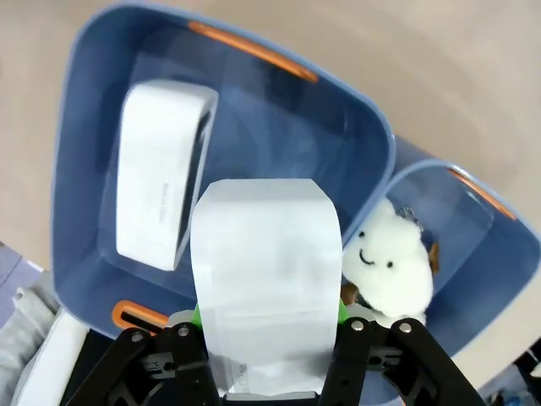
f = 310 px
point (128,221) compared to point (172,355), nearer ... point (172,355)
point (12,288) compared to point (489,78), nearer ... point (489,78)
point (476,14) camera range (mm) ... 189
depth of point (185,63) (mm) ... 223
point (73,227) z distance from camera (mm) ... 231
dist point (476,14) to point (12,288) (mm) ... 2517
